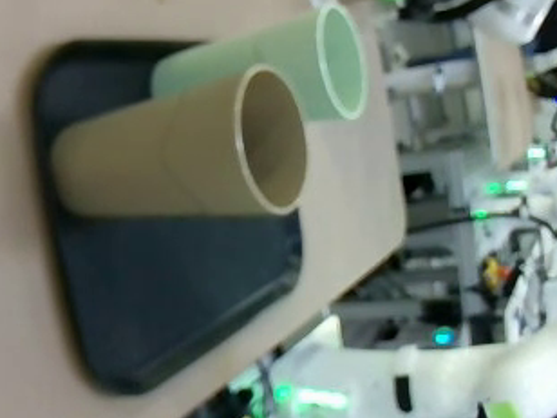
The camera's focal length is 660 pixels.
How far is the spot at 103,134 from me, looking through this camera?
approximately 15.7 in

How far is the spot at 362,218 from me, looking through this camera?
approximately 36.0 in

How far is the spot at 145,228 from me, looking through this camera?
approximately 19.9 in

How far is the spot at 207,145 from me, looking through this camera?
approximately 13.8 in

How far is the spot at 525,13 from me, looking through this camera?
approximately 35.9 in

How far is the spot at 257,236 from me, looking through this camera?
approximately 25.8 in

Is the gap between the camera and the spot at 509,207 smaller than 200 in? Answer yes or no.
yes

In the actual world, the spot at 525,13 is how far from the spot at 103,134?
approximately 29.3 in

